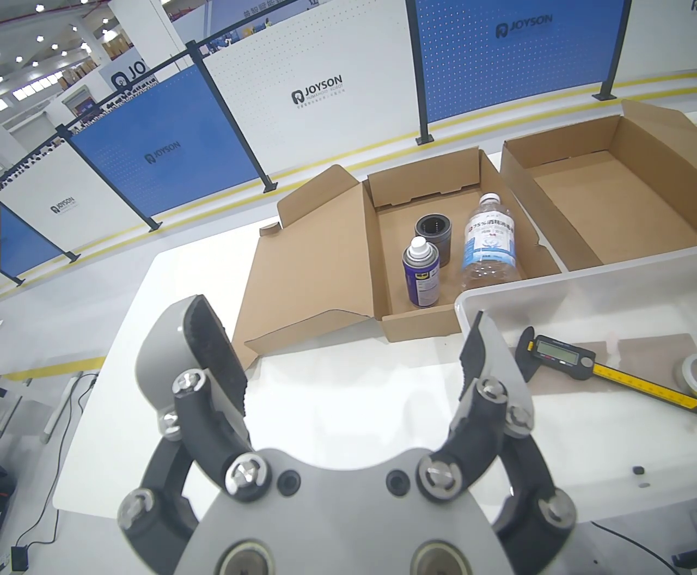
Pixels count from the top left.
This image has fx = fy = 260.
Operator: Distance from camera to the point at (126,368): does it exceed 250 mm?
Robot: Yep.
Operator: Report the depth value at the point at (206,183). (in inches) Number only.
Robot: 101.3
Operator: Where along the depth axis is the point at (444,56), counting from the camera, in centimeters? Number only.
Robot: 179.1
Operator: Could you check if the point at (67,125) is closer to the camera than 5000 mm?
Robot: Yep.
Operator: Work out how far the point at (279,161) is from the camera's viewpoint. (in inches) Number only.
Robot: 95.8
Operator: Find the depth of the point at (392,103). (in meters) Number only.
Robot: 2.050
